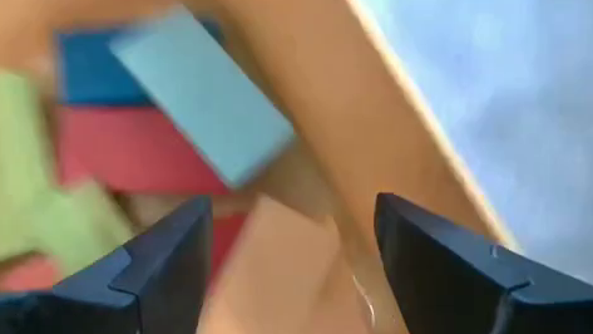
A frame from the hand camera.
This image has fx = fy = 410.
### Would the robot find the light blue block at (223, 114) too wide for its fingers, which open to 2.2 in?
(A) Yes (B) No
(B) No

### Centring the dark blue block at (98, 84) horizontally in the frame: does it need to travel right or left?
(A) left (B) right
(B) right

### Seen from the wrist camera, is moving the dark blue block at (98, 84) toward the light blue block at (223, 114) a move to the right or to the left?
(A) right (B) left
(A) right

